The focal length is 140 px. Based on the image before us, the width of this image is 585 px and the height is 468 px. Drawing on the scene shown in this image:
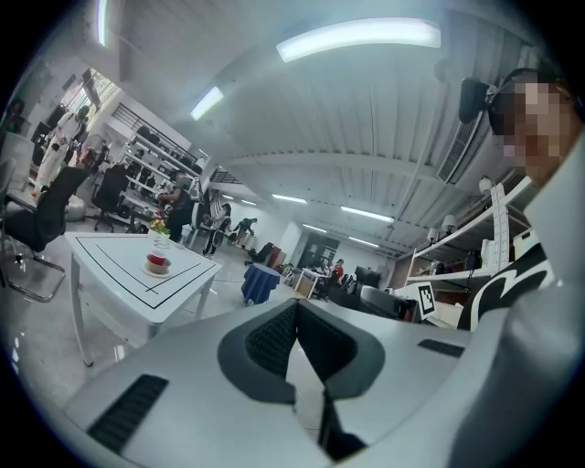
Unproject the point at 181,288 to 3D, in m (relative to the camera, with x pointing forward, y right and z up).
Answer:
(0.471, -0.480, -0.228)

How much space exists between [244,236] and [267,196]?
198.3cm

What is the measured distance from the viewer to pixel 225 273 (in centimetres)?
315.0

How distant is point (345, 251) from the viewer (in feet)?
18.146

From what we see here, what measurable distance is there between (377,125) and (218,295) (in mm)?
3461

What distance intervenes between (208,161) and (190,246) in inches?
99.93

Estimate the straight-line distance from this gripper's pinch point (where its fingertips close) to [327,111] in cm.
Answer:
221.3

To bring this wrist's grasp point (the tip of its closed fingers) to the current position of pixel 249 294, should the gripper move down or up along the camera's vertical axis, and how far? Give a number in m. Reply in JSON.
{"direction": "down", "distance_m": 0.878}

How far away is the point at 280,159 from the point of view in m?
2.804

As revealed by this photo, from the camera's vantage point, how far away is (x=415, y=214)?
263.5cm

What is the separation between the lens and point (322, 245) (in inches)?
220.19

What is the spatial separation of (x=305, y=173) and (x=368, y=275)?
484.8cm

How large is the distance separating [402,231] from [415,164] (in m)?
2.826

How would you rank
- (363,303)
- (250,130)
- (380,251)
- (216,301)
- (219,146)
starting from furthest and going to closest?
(380,251) → (219,146) → (250,130) → (216,301) → (363,303)

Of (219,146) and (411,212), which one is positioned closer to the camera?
(411,212)

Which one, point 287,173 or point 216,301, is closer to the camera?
point 216,301

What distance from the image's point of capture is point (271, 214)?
575.4 cm

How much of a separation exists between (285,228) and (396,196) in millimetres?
4052

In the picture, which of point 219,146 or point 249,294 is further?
point 219,146

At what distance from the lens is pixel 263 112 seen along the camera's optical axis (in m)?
1.815

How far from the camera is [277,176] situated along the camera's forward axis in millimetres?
3853

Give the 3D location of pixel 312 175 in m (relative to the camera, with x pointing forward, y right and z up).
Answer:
(3.121, 0.417, 1.420)

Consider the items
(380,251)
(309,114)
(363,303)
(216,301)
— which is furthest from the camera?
(380,251)

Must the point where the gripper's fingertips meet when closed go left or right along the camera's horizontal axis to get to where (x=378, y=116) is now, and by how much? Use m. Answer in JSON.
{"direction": "right", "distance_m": 1.005}

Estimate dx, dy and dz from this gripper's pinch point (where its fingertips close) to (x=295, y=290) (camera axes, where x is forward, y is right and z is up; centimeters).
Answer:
(415.5, 2.9, -172.9)

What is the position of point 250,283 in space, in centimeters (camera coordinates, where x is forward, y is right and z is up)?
(205.2, -68.3, -77.0)

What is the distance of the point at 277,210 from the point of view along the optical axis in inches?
225.41
